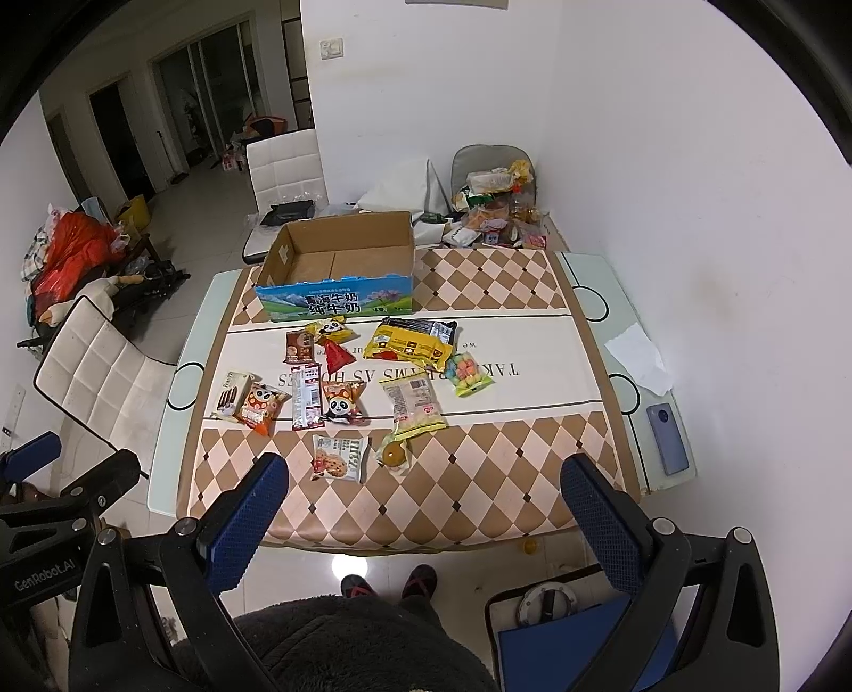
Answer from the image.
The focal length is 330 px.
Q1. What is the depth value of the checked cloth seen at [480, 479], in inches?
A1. 20.2 in

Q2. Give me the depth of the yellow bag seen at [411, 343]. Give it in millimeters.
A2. 619 mm

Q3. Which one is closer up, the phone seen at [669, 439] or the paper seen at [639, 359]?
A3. the phone

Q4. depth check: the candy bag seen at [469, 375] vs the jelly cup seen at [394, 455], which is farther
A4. the candy bag

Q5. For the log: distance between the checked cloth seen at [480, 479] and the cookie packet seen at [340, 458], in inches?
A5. 9.2 in

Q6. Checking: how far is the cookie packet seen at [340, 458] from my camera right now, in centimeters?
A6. 51.3 cm

